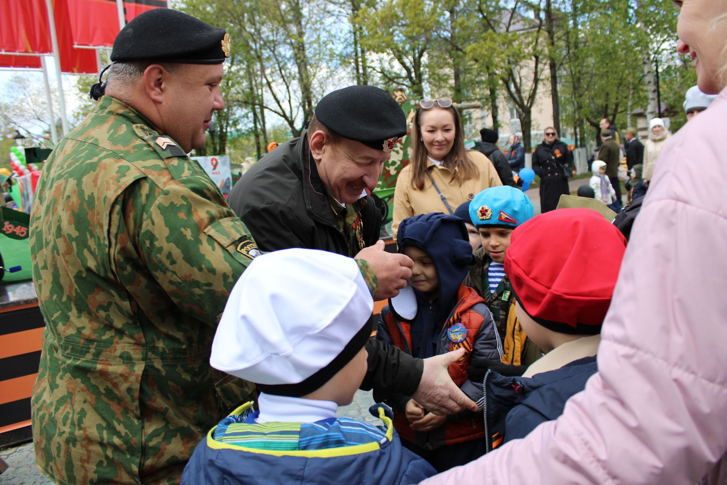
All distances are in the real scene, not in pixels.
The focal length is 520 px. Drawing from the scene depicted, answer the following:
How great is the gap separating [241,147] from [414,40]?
68.3 feet

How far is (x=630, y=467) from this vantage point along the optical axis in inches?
29.0

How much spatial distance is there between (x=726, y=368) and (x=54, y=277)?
1.65 m

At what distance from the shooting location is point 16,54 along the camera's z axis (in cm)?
1266

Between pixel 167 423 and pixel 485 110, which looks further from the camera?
pixel 485 110

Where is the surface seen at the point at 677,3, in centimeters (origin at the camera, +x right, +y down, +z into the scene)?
(71, -54, 117)

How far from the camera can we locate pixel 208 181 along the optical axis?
61.5 inches

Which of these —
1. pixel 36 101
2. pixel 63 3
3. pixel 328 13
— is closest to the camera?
pixel 63 3

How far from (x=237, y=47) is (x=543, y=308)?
24098 mm

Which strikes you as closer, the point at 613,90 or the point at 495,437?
the point at 495,437

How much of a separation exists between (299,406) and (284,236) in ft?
3.03

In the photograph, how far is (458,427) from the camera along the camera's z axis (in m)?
2.22

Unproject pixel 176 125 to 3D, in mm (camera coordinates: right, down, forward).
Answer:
(-643, -401, 1779)

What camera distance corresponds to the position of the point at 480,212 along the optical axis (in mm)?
2971

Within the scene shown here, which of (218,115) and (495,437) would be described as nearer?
(495,437)

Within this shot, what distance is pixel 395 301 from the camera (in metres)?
2.49

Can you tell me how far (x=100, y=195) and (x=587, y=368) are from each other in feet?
4.72

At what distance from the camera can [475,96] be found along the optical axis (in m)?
23.2

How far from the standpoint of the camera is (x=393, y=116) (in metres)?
2.09

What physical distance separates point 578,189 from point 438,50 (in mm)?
14681

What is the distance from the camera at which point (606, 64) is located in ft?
75.5

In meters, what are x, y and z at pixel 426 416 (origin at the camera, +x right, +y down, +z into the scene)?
(0.26, 0.71, 2.11)

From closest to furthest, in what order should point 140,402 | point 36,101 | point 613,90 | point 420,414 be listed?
point 140,402, point 420,414, point 613,90, point 36,101
